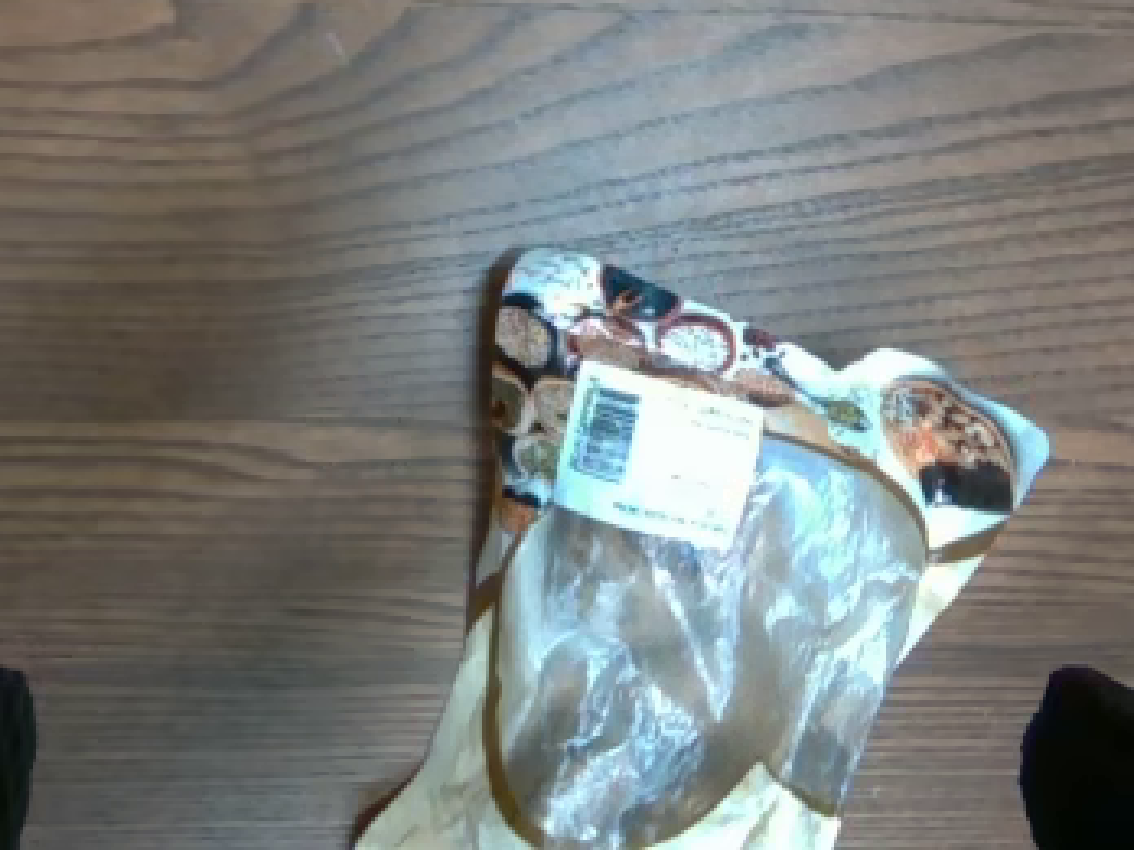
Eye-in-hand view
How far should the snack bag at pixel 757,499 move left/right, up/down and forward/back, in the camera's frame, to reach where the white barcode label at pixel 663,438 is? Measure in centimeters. left by 2.4 cm, up by 1.6 cm, back by 0.1 cm
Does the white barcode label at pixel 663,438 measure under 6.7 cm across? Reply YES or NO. YES
